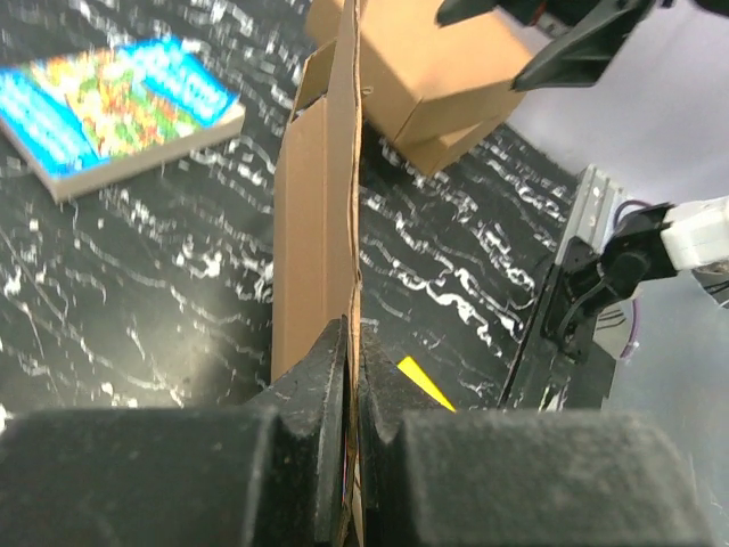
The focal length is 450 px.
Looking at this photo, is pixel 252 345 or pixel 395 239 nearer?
pixel 252 345

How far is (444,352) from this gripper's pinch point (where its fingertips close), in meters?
0.346

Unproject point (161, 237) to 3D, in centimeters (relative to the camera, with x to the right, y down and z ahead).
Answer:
(-17.9, -3.6, 40.8)

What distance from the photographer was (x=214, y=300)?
15.81 inches

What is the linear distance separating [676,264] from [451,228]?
0.801 ft

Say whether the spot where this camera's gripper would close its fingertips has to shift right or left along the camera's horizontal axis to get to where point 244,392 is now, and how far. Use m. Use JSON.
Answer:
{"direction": "left", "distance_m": 0.092}

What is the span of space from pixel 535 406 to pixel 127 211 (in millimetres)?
467

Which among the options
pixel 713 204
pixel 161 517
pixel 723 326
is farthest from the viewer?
pixel 723 326

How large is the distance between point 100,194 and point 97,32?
215 millimetres

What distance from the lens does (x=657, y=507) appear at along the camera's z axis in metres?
0.029

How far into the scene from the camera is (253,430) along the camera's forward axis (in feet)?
0.110

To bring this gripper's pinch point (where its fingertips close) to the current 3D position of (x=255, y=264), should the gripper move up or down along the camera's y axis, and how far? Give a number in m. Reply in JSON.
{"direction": "up", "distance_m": 0.030}

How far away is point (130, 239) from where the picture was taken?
1.297ft

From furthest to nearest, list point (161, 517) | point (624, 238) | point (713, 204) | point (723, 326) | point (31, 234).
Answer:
point (723, 326)
point (624, 238)
point (713, 204)
point (31, 234)
point (161, 517)

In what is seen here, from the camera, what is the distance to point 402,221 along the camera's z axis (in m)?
0.537

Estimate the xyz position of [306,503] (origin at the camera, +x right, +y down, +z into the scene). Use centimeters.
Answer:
(-0.6, 2.9, 5.6)

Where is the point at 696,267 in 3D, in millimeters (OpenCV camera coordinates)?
(355, -10, 460)

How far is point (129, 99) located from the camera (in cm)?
43.0

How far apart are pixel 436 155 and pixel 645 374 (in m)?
0.403

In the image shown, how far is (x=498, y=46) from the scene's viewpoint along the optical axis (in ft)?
1.886

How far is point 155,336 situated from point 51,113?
0.222 m

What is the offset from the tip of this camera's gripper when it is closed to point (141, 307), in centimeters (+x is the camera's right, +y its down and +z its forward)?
(-17.9, 0.7, 22.5)

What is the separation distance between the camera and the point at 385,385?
9.0 centimetres

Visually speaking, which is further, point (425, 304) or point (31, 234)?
point (425, 304)

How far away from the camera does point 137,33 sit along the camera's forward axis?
505 millimetres

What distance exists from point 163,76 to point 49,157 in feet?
0.500

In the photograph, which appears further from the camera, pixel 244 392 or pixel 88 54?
pixel 88 54
